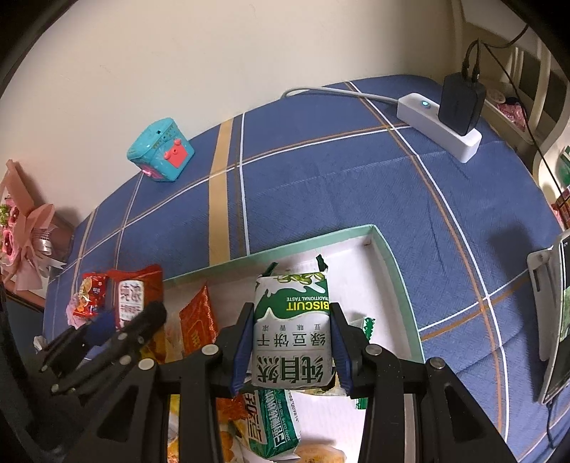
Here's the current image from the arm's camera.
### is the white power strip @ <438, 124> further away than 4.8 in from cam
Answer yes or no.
Yes

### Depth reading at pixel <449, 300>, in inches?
5 in

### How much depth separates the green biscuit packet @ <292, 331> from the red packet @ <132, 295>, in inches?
1 in

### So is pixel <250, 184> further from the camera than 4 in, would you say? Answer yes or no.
Yes

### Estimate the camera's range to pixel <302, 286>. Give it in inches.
4 in

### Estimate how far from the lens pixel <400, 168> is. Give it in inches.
8 in

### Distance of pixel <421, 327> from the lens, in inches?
5 in

